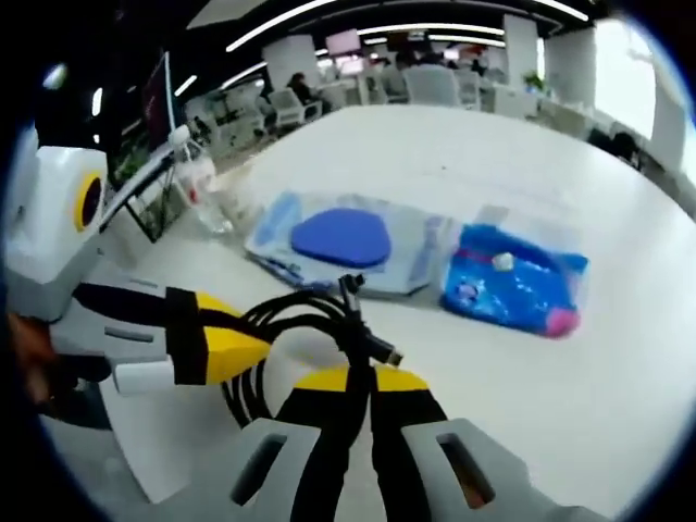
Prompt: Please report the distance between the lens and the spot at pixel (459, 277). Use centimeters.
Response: Close to 17.5 centimeters.

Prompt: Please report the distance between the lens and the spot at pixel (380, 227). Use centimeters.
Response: Close to 23.1 centimeters.

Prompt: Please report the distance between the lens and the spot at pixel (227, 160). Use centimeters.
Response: Close to 321.7 centimeters.

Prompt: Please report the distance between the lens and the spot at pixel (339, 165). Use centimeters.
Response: Close to 38.4 centimeters.

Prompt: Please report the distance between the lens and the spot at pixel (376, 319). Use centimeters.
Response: Close to 18.1 centimeters.

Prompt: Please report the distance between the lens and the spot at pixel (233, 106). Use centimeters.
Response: Close to 333.4 centimeters.

